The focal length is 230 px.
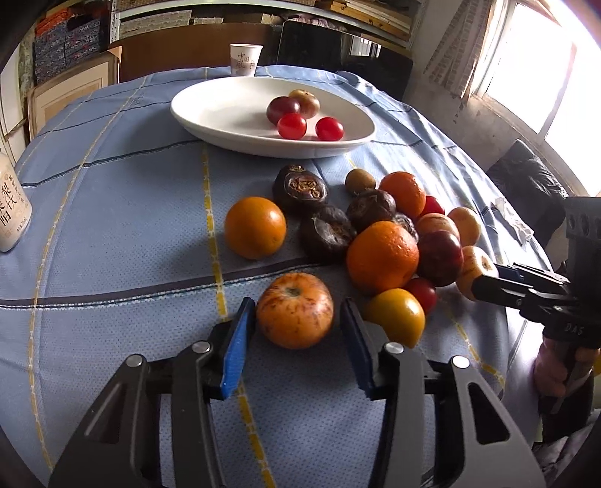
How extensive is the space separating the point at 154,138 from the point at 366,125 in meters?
0.26

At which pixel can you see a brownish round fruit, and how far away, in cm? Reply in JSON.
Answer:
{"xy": [306, 101], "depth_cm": 24.9}

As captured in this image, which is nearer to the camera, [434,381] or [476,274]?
[434,381]

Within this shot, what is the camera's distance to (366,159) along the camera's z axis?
0.26 meters

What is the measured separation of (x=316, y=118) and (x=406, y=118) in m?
0.29

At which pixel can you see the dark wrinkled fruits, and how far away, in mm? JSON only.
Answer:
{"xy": [327, 233], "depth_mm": 149}

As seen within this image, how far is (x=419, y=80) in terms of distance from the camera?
116.5 centimetres

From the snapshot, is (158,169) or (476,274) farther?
(158,169)

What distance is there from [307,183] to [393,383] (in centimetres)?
14.7

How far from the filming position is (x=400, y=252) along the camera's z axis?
0.399 feet

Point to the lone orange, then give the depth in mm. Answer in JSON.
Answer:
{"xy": [255, 227], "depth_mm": 126}

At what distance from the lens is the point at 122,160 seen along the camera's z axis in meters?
0.18

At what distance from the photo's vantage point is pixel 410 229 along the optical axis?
0.561 ft

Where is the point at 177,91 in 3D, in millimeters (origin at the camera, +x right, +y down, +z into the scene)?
(-223, -292, 315)

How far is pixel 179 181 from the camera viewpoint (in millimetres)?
177

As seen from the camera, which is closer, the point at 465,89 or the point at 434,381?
the point at 434,381

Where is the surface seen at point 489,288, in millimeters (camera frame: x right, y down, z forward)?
(137, 29, 120)

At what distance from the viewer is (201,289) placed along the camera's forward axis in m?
0.13

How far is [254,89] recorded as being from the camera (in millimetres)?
309

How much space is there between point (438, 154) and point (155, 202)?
1.451ft

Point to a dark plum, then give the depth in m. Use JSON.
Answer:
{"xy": [283, 106], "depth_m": 0.226}
